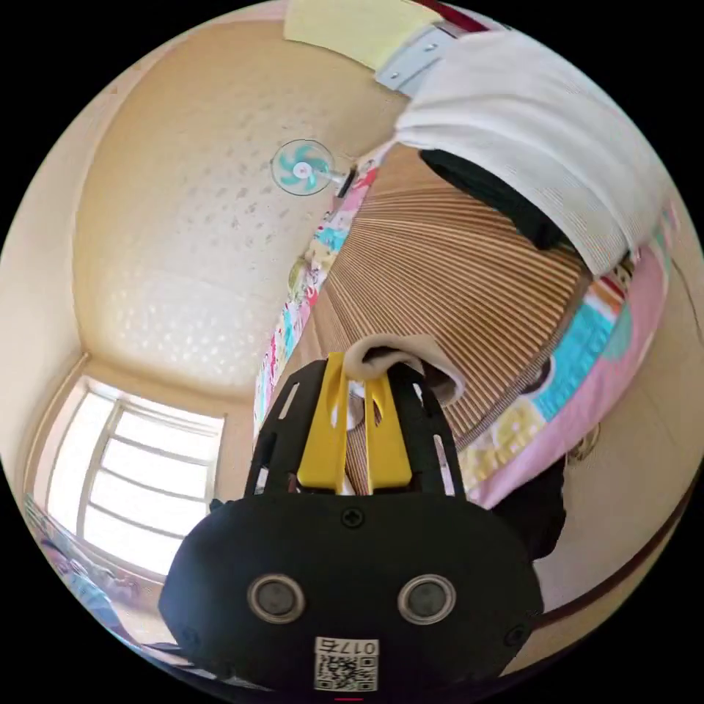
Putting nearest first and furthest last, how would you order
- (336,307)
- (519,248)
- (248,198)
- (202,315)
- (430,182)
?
(519,248)
(430,182)
(336,307)
(248,198)
(202,315)

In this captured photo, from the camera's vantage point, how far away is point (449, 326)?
328 millimetres

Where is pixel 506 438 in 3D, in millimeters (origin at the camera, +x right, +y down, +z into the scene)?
(199, 102, 210)

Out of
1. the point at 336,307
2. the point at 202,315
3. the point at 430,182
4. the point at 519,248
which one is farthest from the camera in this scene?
the point at 202,315

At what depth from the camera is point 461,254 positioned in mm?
322

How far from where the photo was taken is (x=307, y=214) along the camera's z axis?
4.300 ft

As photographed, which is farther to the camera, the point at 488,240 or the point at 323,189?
the point at 323,189

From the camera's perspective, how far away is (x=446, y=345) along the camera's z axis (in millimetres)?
324

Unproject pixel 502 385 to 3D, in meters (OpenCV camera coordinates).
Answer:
(0.201, 0.034, 0.232)

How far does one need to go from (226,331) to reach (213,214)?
3.523 ft

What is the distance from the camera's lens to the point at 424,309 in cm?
38.3

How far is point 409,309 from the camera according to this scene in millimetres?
423

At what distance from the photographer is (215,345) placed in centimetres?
184.6

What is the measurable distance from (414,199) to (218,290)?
5.611ft

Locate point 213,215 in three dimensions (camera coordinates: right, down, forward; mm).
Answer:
(-1040, -1076, 1101)

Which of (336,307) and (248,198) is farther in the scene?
(248,198)

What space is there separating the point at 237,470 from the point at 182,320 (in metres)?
1.628

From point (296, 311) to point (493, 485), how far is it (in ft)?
4.515

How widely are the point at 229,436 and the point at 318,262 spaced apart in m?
2.067

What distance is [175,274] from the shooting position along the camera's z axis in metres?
1.284

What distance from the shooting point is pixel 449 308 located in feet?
1.091

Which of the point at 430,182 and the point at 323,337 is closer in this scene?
the point at 430,182

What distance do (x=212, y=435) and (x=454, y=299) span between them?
9.060 feet
